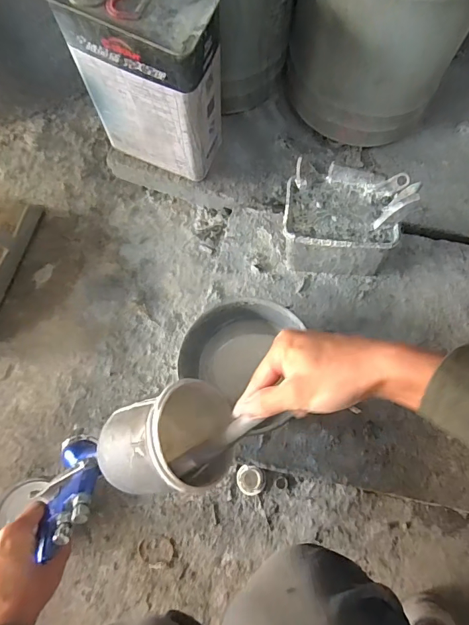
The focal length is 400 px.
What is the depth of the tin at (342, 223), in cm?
56.3
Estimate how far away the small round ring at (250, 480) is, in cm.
58.4
